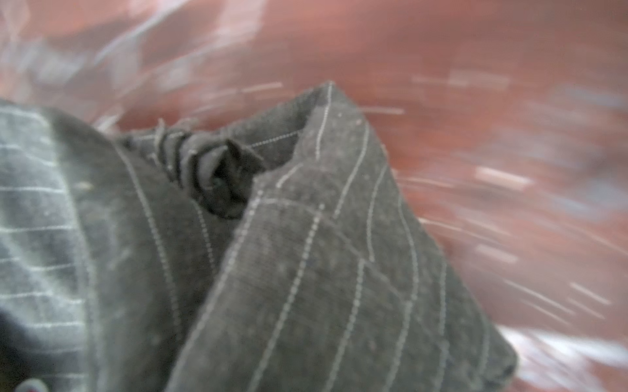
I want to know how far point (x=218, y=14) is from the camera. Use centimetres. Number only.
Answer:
7.3
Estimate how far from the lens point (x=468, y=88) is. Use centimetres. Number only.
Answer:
6.3
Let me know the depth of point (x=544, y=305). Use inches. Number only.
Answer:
3.0
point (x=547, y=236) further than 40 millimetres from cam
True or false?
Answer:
true
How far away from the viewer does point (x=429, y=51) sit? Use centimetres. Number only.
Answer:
6.2
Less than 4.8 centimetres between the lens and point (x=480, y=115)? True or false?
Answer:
false
